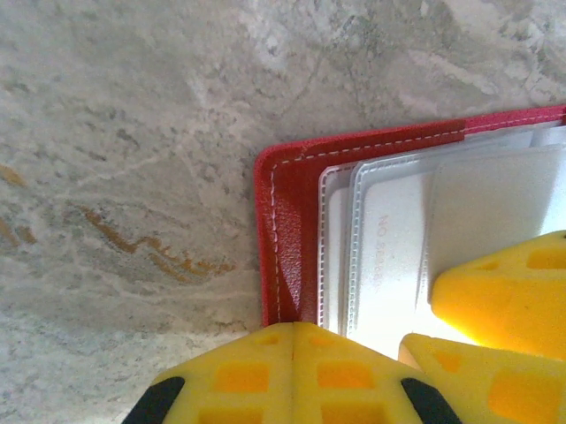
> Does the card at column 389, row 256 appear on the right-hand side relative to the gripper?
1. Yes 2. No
1.
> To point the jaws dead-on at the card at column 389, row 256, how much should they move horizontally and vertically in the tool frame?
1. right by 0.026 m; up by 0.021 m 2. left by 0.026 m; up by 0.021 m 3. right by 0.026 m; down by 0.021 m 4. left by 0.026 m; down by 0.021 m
1.
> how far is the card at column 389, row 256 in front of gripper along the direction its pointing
0.011 m.
